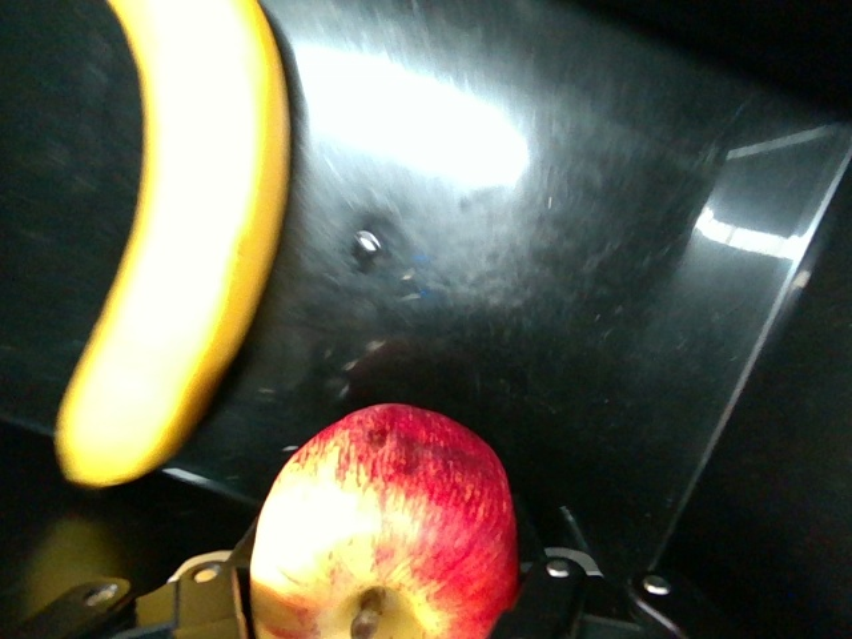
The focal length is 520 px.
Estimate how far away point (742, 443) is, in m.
0.184
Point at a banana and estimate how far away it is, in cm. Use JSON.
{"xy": [203, 245], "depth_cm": 14.6}
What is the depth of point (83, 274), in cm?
18.6
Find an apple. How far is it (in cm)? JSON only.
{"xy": [386, 539], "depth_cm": 10.4}
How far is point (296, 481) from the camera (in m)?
0.115
